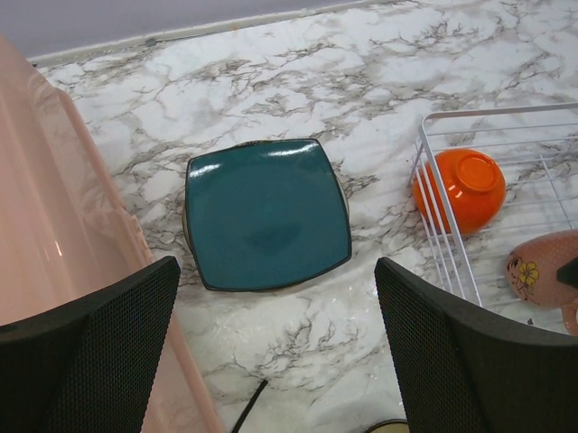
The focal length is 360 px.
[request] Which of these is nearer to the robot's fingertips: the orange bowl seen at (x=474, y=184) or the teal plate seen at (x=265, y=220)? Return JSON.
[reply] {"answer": "teal plate"}
